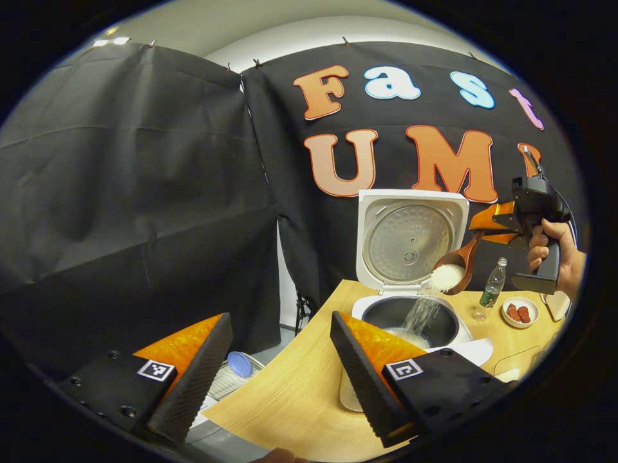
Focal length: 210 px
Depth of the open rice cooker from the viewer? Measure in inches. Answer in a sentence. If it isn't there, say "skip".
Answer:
The depth is 16.4 in.
